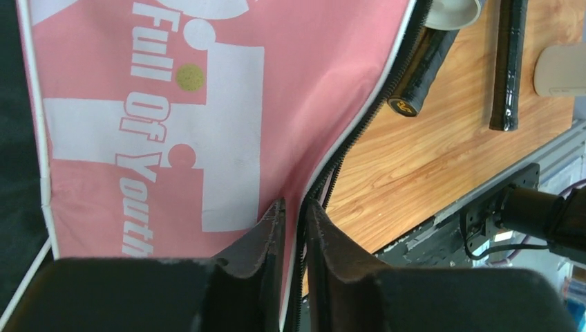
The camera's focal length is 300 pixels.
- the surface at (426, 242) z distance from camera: 36 cm
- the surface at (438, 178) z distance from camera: 35 cm
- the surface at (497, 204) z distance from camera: 41 cm
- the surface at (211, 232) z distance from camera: 15 cm
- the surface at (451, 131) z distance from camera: 34 cm
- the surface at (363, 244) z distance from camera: 30 cm
